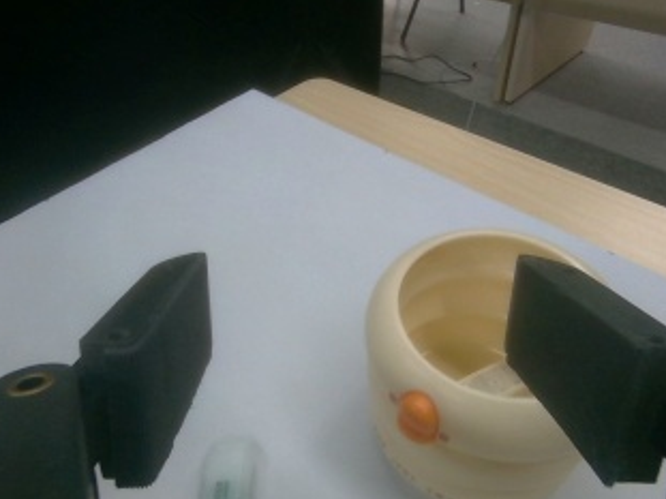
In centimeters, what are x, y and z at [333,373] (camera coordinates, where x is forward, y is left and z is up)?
(27.7, 0.0, -7.4)

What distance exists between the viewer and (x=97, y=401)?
65 mm

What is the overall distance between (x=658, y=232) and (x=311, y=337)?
0.282 m

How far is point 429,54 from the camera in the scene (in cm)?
202.9

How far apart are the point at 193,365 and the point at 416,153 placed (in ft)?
1.324

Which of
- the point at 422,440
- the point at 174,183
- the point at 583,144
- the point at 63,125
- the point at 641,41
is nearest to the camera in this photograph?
the point at 422,440

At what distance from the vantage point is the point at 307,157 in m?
0.431

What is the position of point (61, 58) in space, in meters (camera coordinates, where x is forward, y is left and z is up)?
(0.571, 0.343, 0.240)

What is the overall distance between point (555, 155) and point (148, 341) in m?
1.660

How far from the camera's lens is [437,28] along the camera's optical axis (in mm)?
2200

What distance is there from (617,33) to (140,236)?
2397 millimetres

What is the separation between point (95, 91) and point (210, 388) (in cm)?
52.3

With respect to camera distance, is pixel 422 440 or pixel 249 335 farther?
pixel 249 335

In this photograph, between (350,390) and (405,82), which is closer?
(350,390)

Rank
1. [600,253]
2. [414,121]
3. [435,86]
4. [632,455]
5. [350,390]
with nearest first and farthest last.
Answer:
[632,455], [350,390], [600,253], [414,121], [435,86]

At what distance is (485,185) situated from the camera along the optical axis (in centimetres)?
42.0

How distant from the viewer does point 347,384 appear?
0.271 metres

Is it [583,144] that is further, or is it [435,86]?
[435,86]

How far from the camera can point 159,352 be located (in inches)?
2.80

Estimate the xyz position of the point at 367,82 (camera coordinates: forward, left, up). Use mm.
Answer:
(1311, -95, 469)

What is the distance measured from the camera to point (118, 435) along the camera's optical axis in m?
0.067

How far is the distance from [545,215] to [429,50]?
1892 mm

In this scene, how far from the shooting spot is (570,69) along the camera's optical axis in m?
1.882
